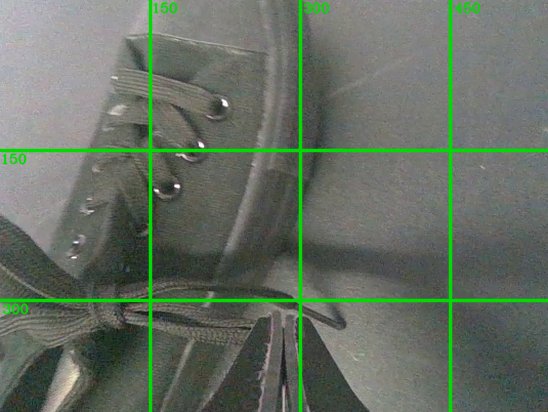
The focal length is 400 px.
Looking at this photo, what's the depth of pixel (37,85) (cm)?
29.8 cm
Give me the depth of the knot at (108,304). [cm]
11.7 cm
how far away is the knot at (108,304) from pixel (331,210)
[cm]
8.3 cm
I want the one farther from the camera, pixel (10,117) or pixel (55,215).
Pixel (10,117)
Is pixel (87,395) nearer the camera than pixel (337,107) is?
Yes
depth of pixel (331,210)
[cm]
15.2 cm
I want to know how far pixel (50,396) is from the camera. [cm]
13.4 cm
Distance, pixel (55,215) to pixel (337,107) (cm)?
18.3 cm
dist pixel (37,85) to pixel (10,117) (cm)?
3.5 cm
